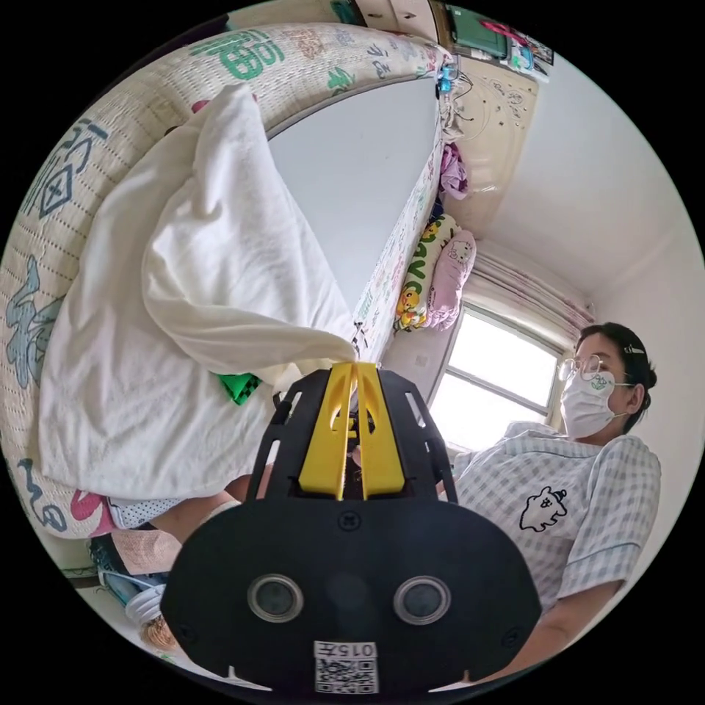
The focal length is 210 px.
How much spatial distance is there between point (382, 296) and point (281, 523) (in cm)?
76.8

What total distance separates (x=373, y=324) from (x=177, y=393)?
70.7 centimetres

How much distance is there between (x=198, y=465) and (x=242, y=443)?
7.3cm

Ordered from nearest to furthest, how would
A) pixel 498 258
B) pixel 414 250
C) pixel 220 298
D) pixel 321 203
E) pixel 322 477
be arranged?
pixel 322 477 → pixel 220 298 → pixel 321 203 → pixel 414 250 → pixel 498 258

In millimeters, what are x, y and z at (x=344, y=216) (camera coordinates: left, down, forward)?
(18, -223, 275)

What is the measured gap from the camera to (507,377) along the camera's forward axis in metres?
1.78

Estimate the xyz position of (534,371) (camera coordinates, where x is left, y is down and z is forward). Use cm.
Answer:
(-193.7, 13.7, 173.9)

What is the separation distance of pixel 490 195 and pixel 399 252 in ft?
4.84

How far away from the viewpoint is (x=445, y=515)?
4.5 centimetres

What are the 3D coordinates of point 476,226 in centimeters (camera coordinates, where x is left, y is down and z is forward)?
(-121.7, -134.8, 162.0)

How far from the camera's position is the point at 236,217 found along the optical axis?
0.411 feet

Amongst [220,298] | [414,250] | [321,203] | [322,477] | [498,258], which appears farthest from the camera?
[498,258]

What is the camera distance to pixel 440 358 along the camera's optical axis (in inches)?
66.83

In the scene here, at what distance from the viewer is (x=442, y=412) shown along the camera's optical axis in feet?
5.98

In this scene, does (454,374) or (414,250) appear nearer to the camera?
(414,250)

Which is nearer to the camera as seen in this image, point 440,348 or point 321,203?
point 321,203

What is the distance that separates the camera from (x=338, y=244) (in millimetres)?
296

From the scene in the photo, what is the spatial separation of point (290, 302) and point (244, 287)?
57 millimetres

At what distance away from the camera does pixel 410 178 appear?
520 millimetres

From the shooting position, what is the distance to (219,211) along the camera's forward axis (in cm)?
10.8

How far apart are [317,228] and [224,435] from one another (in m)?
0.28

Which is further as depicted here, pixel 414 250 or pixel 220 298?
pixel 414 250

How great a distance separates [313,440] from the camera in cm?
7.6
